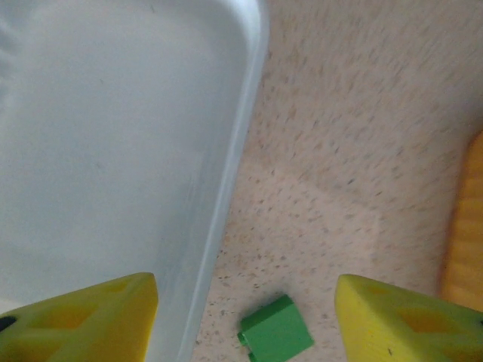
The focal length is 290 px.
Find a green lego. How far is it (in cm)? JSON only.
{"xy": [276, 330], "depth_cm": 18.8}
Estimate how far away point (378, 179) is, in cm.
21.5
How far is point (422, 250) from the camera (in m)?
0.218
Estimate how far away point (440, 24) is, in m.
0.228
